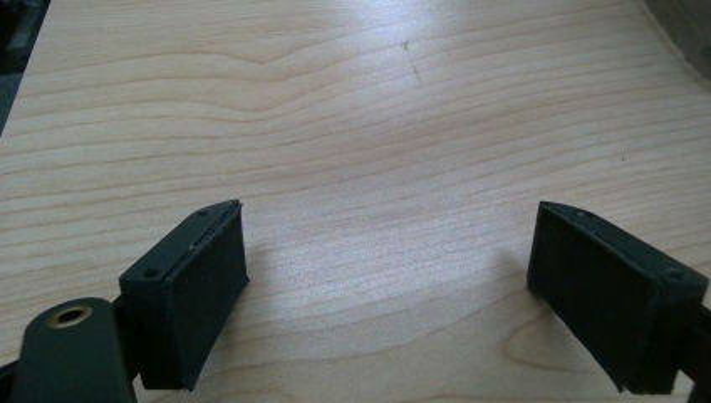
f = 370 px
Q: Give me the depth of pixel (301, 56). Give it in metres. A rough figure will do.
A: 0.14 metres
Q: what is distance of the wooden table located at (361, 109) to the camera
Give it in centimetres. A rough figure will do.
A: 13 centimetres
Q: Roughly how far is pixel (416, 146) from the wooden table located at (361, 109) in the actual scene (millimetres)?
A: 25 millimetres
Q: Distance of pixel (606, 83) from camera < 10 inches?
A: yes
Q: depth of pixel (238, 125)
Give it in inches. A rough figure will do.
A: 5 inches
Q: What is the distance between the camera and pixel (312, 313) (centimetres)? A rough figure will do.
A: 10 centimetres
